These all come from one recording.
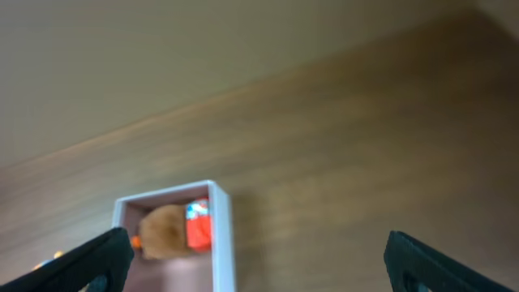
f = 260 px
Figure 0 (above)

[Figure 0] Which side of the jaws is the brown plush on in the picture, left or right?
left
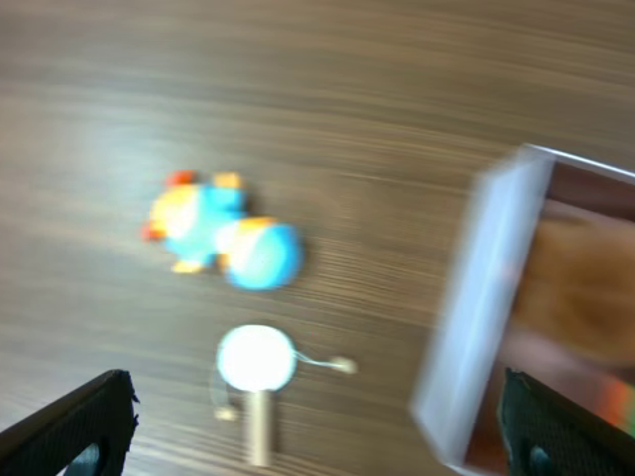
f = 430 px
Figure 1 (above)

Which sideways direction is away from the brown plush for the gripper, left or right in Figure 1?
left
